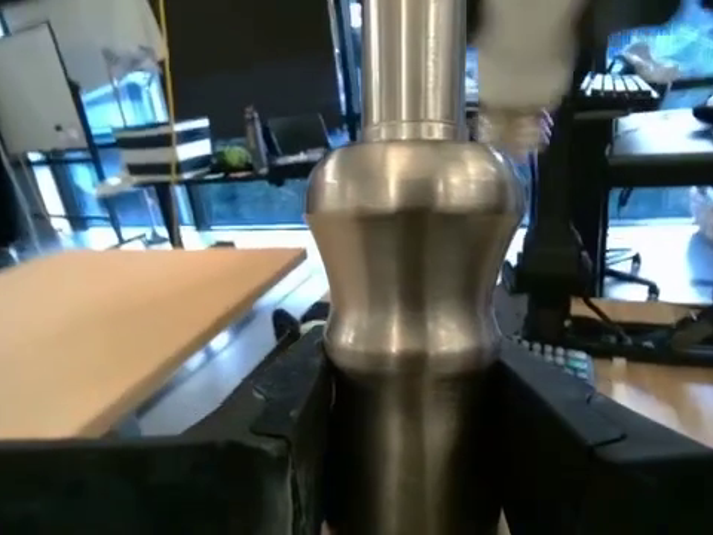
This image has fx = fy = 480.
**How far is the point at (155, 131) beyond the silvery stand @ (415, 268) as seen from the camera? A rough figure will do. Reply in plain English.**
Around 6 feet, I think.

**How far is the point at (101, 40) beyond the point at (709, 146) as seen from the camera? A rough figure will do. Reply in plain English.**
Around 7 feet, I think.

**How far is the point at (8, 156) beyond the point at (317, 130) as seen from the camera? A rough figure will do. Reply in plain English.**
Around 4 feet, I think.

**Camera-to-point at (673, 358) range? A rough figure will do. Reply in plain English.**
The point at (673, 358) sits about 2 feet away.

